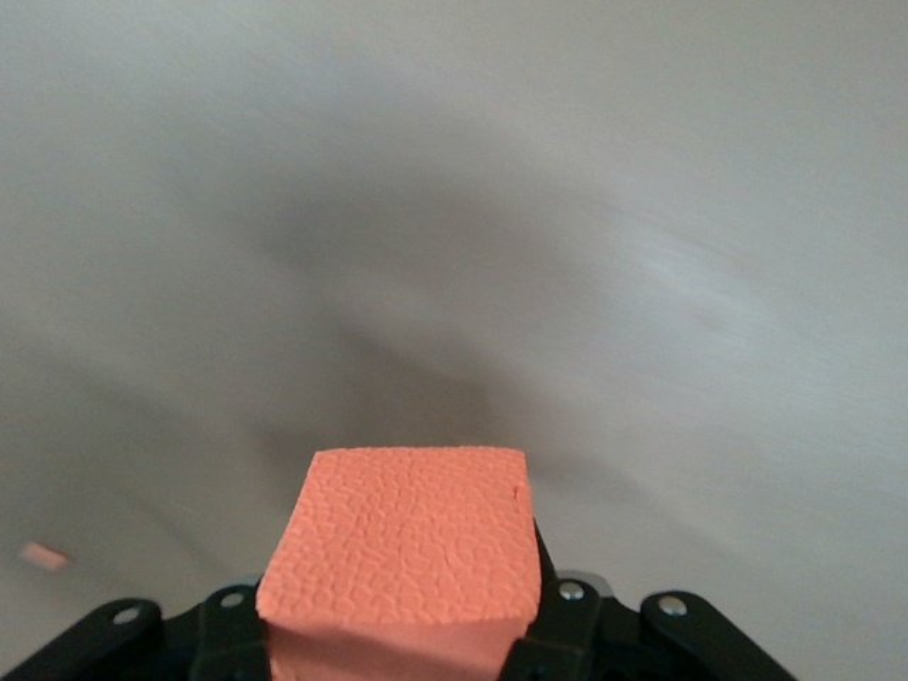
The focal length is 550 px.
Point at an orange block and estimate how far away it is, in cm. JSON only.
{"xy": [402, 578], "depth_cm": 10.8}
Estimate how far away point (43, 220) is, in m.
0.22
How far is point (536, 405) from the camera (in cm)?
20.5
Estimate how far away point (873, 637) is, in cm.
20.1
